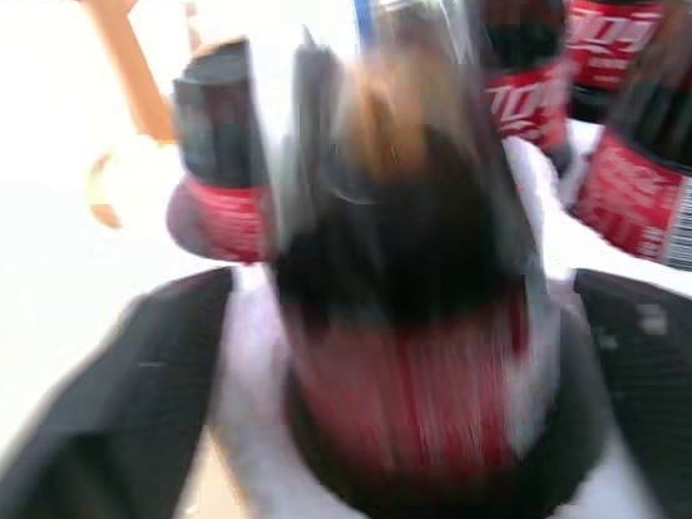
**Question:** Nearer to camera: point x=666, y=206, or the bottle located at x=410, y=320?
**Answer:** bottle located at x=410, y=320

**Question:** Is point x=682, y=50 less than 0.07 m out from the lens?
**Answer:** no

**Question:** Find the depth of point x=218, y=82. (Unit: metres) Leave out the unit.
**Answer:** 0.125

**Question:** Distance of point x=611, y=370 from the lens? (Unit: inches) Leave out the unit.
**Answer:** 3.3

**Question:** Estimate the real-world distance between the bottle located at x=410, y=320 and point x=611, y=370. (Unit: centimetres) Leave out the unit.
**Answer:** 4.1

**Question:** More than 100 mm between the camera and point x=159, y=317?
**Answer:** no

